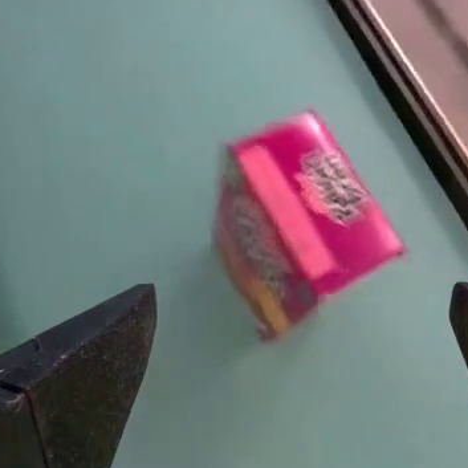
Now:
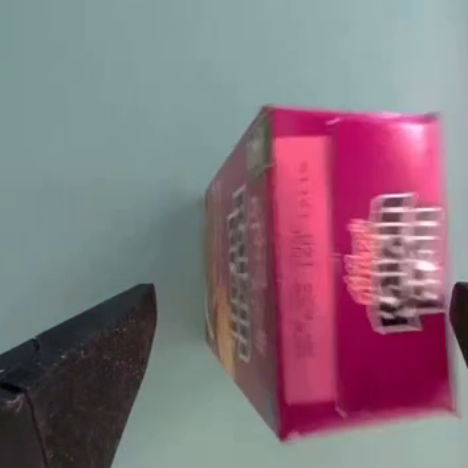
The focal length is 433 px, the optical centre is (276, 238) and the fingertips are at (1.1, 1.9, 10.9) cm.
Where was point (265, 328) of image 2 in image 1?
[282, 256]
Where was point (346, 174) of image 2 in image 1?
[283, 155]
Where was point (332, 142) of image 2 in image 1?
[268, 147]
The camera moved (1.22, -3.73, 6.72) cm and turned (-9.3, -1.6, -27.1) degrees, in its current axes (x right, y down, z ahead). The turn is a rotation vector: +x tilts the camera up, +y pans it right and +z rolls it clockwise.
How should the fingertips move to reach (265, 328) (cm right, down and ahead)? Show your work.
In image 1: (282, 256)
Lens distortion: small
Corrected for the turn = (282, 256) rotated by (9.3, 1.6, 27.1) degrees = (301, 192)
Disparity in y = 192 - 328 = -136 px
Pixels from centre = 192 - 238 = -46 px
Depth = (focal length * move down - pixels from centre * move ahead) / disparity = (433 * (-3.73) - (-46) * 6.72) / (-136) = (-1615.09 - (-309.12)) / (-136) = -1305.97 / (-136) = 9.6 cm
Right of the camera = (x - centre x) * depth / focal length = (265 - 276) * 9.6 / 433 = -0.2 cm
Down from the camera = (y - centre y) * depth / focal length = (328 - 238) * 9.6 / 433 = 2.0 cm
Offset = (right, down, depth) - fingertips = (-0.2, 2.0, 9.6) - (1.1, 1.9, 10.9) = (-1.3, 0.1, -1.3) cm
Between the fingers? yes
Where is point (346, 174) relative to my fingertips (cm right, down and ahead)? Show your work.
In image 1: (283, 155)
Lens distortion: small
Corrected for the turn = (283, 155) rotated by (9.3, 1.6, 27.1) degrees = (351, 98)
Disparity in y = 98 - 174 = -76 px
Pixels from centre = 98 - 238 = -140 px
Depth = (focal length * move down - pixels from centre * move ahead) / disparity = (433 * (-3.73) - (-140) * 6.72) / (-76) = (-1615.09 - (-940.8)) / (-76) = -674.29 / (-76) = 8.9 cm
Right of the camera = (x - centre x) * depth / focal length = (346 - 276) * 8.9 / 433 = 1.4 cm
Down from the camera = (y - centre y) * depth / focal length = (174 - 238) * 8.9 / 433 = -1.3 cm
Offset = (right, down, depth) - fingertips = (1.4, -1.3, 8.9) - (1.1, 1.9, 10.9) = (0.3, -3.2, -2.0) cm
Between the fingers? no
